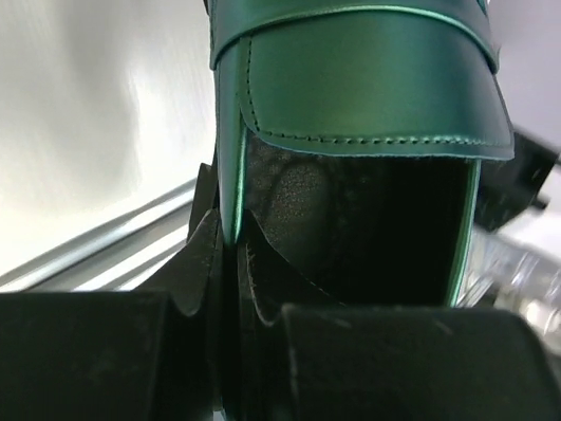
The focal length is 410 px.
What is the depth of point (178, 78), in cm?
26.7
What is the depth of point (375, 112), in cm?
8.4
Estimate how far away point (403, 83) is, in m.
0.086
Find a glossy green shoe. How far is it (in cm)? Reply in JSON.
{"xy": [362, 113], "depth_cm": 8.4}
